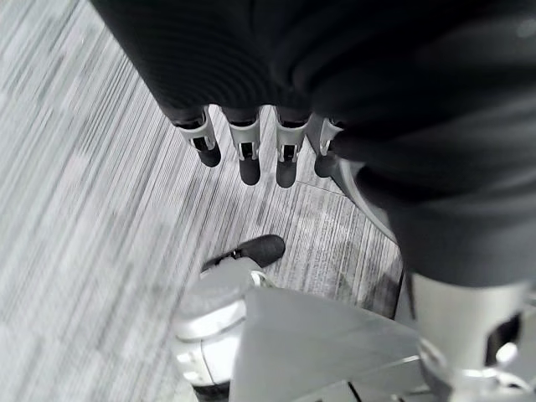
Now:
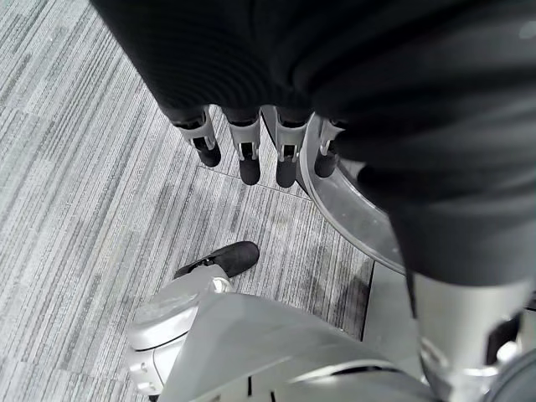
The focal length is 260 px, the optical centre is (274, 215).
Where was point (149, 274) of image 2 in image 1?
[178, 264]
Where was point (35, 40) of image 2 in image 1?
[68, 41]
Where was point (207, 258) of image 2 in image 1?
[234, 251]
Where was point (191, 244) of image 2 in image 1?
[218, 237]
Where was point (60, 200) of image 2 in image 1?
[96, 193]
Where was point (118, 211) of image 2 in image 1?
[149, 203]
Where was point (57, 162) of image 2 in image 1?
[92, 156]
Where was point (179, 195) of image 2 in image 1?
[207, 188]
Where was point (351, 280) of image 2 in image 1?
[380, 278]
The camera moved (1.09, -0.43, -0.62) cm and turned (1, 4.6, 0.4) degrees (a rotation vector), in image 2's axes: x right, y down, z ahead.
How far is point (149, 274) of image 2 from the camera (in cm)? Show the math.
In image 1: (178, 264)
Lens distortion: small
Corrected for the turn = (178, 264) rotated by (-1, -4.6, -0.4) degrees = (153, 271)
Disparity in x = 153 - 149 = 4 px, too small to triangulate
Estimated depth ≈ 50.8 cm
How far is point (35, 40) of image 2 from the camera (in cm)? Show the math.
In image 1: (68, 41)
Lens distortion: small
Corrected for the turn = (68, 41) rotated by (-1, -4.6, -0.4) degrees = (33, 37)
Disparity in y = 37 - 40 = -3 px, too small to triangulate
Estimated depth ≈ 56.4 cm
